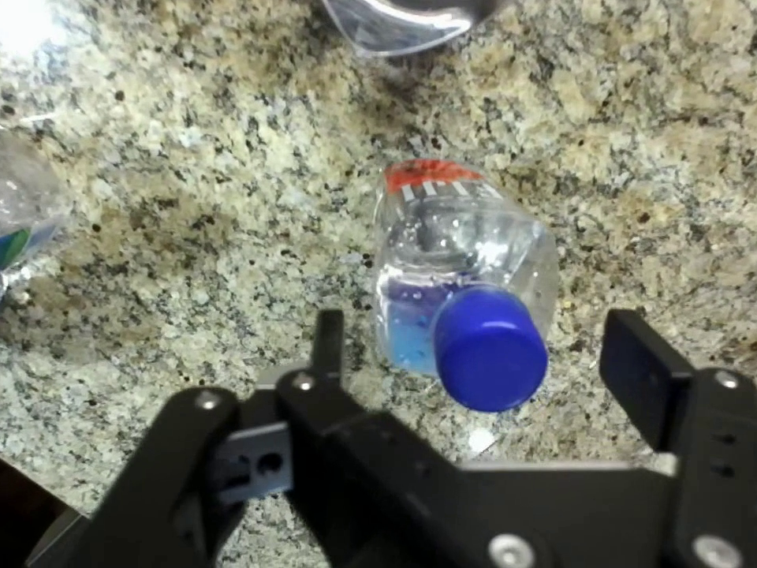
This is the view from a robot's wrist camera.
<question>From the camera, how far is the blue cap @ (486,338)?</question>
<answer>0.149 m</answer>
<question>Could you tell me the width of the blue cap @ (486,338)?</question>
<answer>0.028 m</answer>
